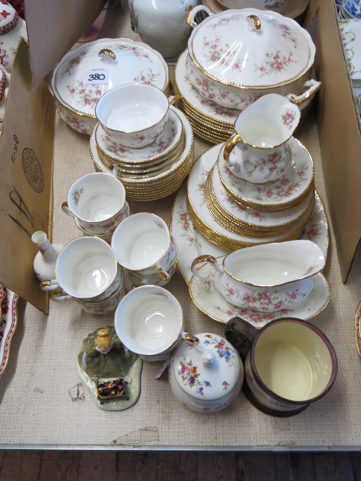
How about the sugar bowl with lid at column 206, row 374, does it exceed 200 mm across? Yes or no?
No.
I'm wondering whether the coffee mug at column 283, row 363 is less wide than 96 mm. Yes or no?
No.
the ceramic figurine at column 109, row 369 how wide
The physical width of the ceramic figurine at column 109, row 369 comes out to 89 mm.
